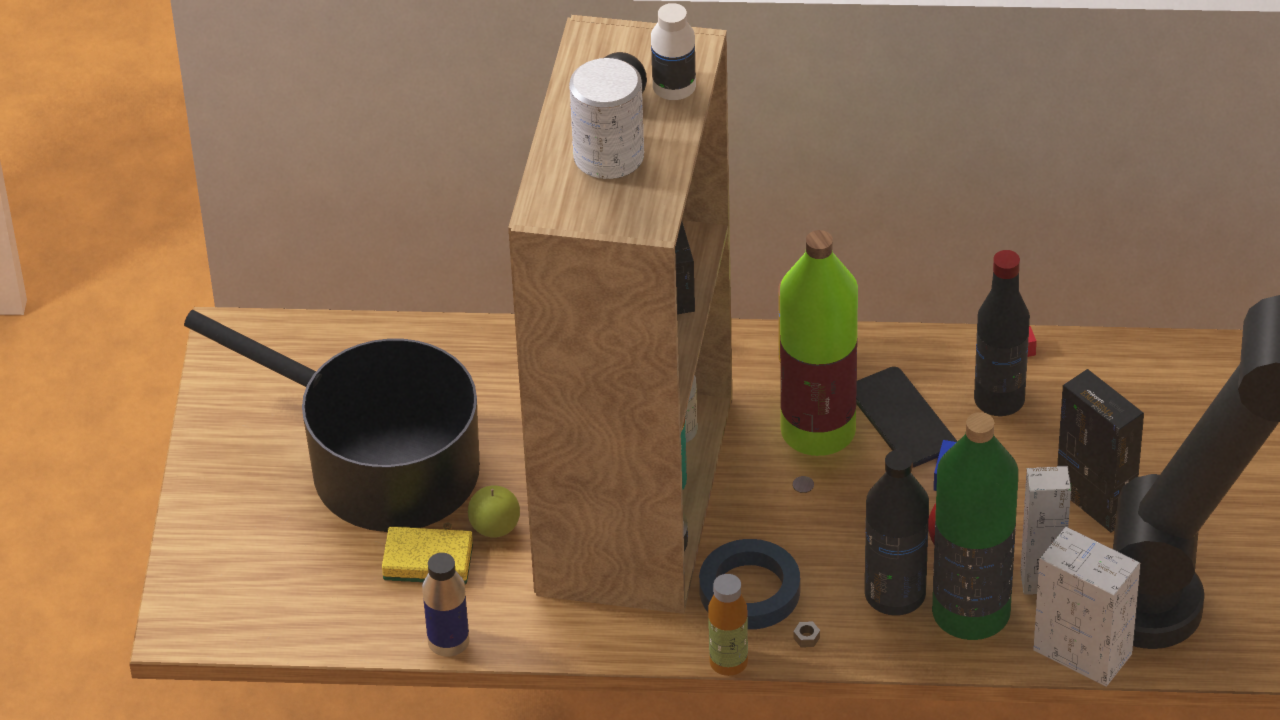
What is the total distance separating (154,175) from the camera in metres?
6.09

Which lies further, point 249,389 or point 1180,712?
point 1180,712

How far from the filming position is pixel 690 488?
4826 millimetres

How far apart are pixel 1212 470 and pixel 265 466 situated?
3.693 feet

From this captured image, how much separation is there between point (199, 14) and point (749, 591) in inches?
37.23

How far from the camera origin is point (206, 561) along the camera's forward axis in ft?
15.69

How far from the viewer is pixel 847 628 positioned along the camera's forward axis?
4.69m

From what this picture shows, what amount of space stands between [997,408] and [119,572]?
1319 mm

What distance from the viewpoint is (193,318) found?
4848 mm

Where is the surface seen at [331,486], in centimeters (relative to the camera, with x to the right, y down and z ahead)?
(-35.2, 14.4, 478.8)

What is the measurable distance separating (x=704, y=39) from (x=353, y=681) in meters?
0.82

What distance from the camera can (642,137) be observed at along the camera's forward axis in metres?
4.35

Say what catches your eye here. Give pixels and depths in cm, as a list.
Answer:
- pot (380, 426): 491.3 cm
- bottle (975, 533): 454.1 cm

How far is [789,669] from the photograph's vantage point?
183.09 inches

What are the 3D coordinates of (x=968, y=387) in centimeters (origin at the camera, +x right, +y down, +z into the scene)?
(38.7, 3.2, 493.6)

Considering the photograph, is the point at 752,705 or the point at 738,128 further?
the point at 752,705

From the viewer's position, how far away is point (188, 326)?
15.921 ft
